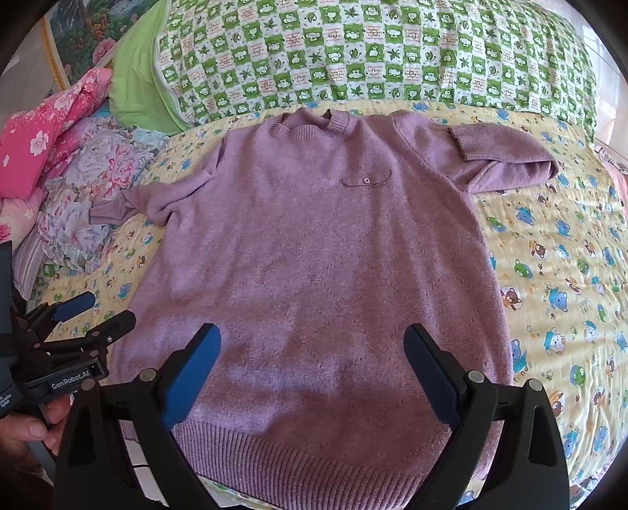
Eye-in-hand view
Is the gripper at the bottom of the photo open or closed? Open
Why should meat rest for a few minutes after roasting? Resting helps the meat keep its juices when it is cut.
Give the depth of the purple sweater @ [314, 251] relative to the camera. About 28.6 cm
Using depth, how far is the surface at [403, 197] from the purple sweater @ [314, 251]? About 14.5 cm
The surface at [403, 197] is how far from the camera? About 30.6 cm
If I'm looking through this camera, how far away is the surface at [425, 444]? About 12.8 cm
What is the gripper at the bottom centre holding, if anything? It isn't holding anything.
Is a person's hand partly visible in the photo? Yes
